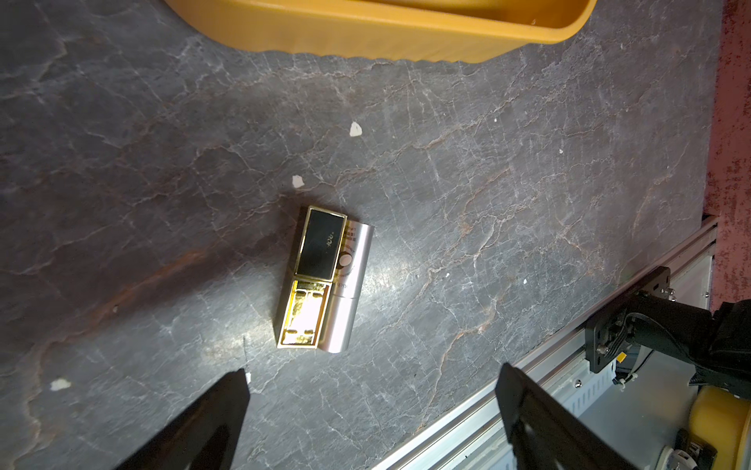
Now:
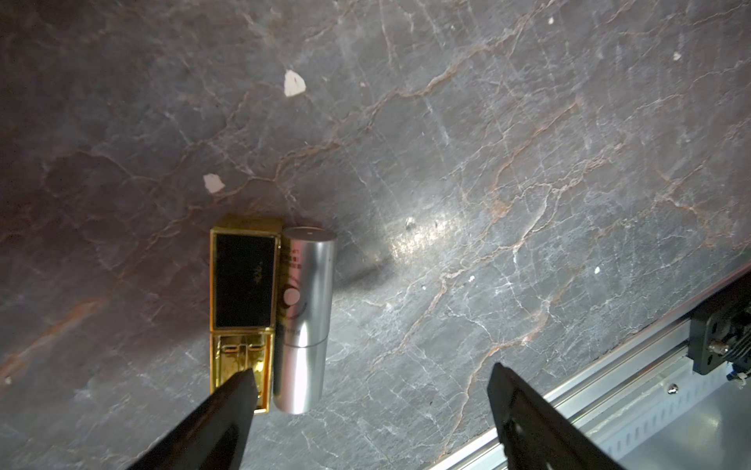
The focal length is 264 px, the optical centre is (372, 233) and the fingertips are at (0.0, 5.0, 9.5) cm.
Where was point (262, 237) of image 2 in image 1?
[337, 216]
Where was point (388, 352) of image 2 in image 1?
[389, 325]
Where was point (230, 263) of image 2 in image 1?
[315, 229]
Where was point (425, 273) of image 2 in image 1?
[419, 266]
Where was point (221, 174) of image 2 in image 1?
[303, 176]
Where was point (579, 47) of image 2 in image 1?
[510, 137]
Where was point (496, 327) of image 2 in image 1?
[461, 315]
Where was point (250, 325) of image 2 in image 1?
[318, 276]
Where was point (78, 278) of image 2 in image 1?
[193, 233]
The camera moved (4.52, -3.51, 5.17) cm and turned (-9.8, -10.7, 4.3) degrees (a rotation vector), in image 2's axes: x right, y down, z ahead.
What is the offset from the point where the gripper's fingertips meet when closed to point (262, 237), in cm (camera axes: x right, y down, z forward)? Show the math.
Same point in image 1: (337, 216)
Lens distortion: small
Without the rotation = (337, 216) rotated by (9.8, 10.7, -4.3) degrees = (383, 171)
Parallax in x = 383 − 262 = 121 px
Pixels from centre = 383 − 372 = 11 px
Depth = (focal length × move right − pixels from centre × move ahead) / parallax = (264 × 4.52 − 11 × 5.17) / 121 = (1193.28 − 56.87) / 121 = 1136.41 / 121 = 9.4 cm
Right of the camera = (x − centre x) × depth / focal length = (262 − 372) × 9.4 / 264 = -3.9 cm
Down from the camera = (y − centre y) × depth / focal length = (237 − 233) × 9.4 / 264 = 0.1 cm
From the fingertips = (right, down, depth) − fingertips = (-3.9, 0.1, 9.4) − (0.0, 5.0, 9.5) = (-3.9, -4.9, -0.1) cm
Between the fingers? no
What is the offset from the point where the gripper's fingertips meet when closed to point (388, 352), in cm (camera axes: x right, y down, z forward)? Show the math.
Same point in image 1: (389, 325)
Lens distortion: small
Without the rotation = (389, 325) rotated by (9.8, 10.7, -4.3) degrees = (443, 275)
Parallax in y = 275 − 352 = -77 px
Pixels from centre = 275 − 233 = 42 px
Depth = (focal length × move down − pixels from centre × move ahead) / parallax = (264 × (-3.51) − 42 × 5.17) / (-77) = (-926.64 − 217.14) / (-77) = -1143.78 / (-77) = 14.9 cm
Right of the camera ≈ 0.9 cm
Down from the camera ≈ 6.3 cm
From the fingertips = (right, down, depth) − fingertips = (0.9, 6.3, 14.9) − (0.0, 5.0, 9.5) = (0.9, 1.3, 5.4) cm
Between the fingers? no
